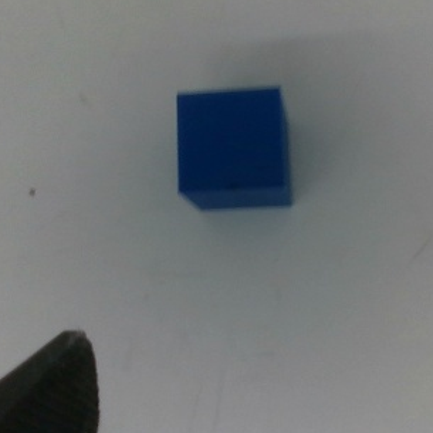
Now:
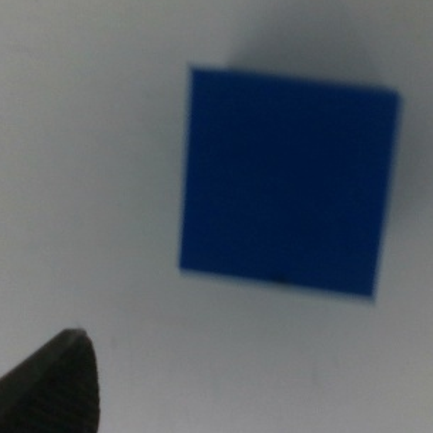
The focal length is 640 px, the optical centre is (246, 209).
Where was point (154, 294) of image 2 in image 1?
[168, 263]
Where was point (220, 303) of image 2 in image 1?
[210, 261]
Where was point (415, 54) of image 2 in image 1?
[298, 100]
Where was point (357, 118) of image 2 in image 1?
[258, 102]
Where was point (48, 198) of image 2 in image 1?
[100, 215]
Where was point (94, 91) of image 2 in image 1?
[124, 149]
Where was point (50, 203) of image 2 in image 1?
[101, 218]
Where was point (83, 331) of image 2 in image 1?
[125, 296]
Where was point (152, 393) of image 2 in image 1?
[173, 331]
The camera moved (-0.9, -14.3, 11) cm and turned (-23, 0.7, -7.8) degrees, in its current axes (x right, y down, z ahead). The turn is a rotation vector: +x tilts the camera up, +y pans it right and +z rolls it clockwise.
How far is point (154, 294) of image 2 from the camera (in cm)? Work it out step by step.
Same point in image 1: (168, 263)
Lens distortion: small
With the camera's turn undone = (168, 263) rotated by (23, -0.7, 7.8) degrees = (167, -13)
Parallax in y = -13 - 294 = -307 px
Pixels from centre = -13 - 209 = -222 px
Depth = (focal length * move down - pixels from centre * move ahead) / parallax = (640 * (-14.3) - (-222) * 11) / (-307) = (-9152 - (-2442)) / (-307) = -6710 / (-307) = 21.9 cm
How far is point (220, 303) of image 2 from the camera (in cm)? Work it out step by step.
Same point in image 1: (210, 261)
Lens distortion: small
With the camera's turn undone = (210, 261) rotated by (23, -0.7, 7.8) degrees = (211, -9)
Parallax in y = -9 - 303 = -312 px
Pixels from centre = -9 - 209 = -218 px
Depth = (focal length * move down - pixels from centre * move ahead) / parallax = (640 * (-14.3) - (-218) * 11) / (-312) = (-9152 - (-2398)) / (-312) = -6754 / (-312) = 21.6 cm
